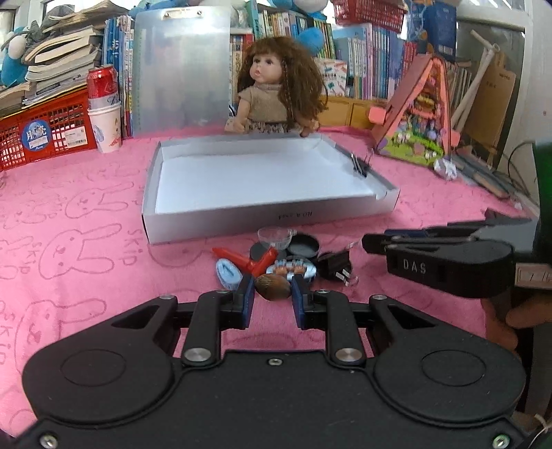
In terms of distance to the camera, between the spot at pixel (150,61) and the spot at pixel (304,257) the larger belongs to the spot at pixel (150,61).
The segment joining the spot at pixel (349,293) and the spot at pixel (150,61) has a length of 58.8 cm.
In this image, the depth of the spot at pixel (81,104) is roughly 41.0 cm.
Measured in 3D, the distance from the spot at pixel (315,227) to the spot at pixel (179,216) is 14.3 cm.
In this image, the depth of the spot at pixel (315,227) is roughly 28.1 cm.
